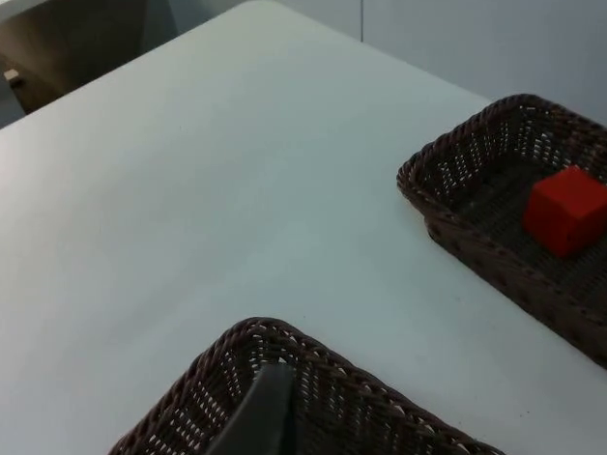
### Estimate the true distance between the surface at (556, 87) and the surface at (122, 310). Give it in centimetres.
49.3

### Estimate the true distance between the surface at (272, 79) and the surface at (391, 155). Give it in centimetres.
20.9

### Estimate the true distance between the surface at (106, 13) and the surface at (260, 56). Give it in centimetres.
66.6

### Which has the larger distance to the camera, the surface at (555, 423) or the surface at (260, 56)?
surface at (260, 56)

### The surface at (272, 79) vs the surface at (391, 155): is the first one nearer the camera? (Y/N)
N.

